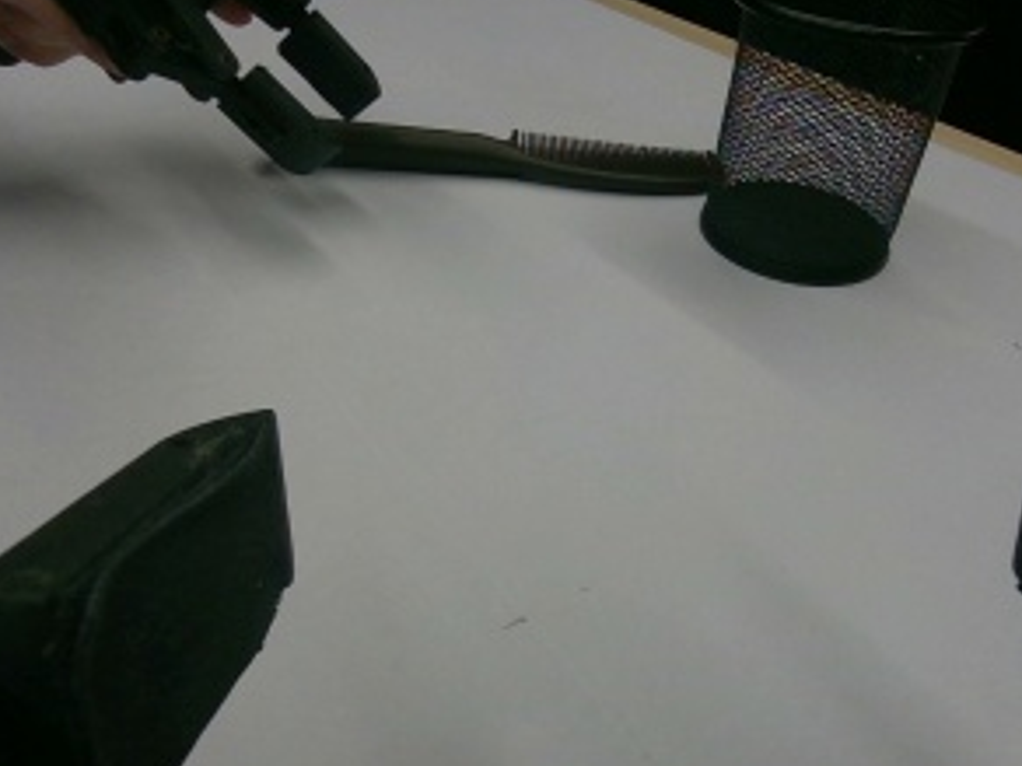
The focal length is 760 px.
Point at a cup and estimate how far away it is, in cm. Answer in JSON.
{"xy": [852, 36], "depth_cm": 25.2}
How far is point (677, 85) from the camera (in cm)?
47.8
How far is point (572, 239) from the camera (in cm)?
32.1
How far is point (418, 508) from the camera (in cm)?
20.5
